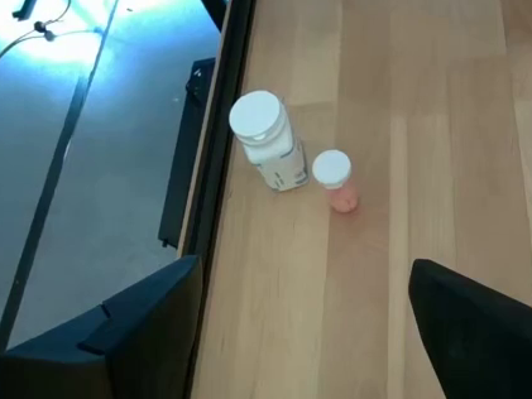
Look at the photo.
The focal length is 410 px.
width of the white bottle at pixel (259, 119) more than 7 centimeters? no
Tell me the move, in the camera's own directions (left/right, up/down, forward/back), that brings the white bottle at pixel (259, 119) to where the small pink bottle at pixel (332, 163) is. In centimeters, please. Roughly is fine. right by 5 centimeters, down by 3 centimeters, back by 1 centimeter
